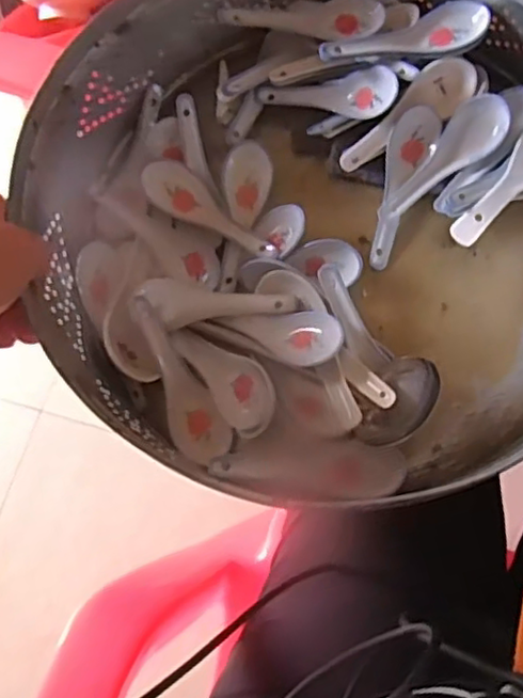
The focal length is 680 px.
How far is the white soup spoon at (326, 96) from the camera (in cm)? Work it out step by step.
Opposite edges: (262, 103), (396, 76)
True size across the view ≈ 10.7 cm
Size in the image = √((396 - 262)² + (103 - 76)²) = 137 px
Distance = focal length × true size / size in the image = 680 × 10.7 / 137 = 53.1 cm
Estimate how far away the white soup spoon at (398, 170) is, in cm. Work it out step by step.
Opposite edges: (433, 110), (370, 266)
True size across the view ≈ 12.8 cm
Size in the image = √((433 - 370)² + (266 - 110)²) = 168 px
Distance = focal length × true size / size in the image = 680 × 12.8 / 168 = 51.8 cm
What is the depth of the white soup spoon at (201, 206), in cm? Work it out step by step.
Opposite edges: (151, 162), (255, 257)
True size across the view ≈ 10.7 cm
Size in the image = √((255 - 151)² + (257 - 162)²) = 141 px
Distance = focal length × true size / size in the image = 680 × 10.7 / 141 = 51.6 cm
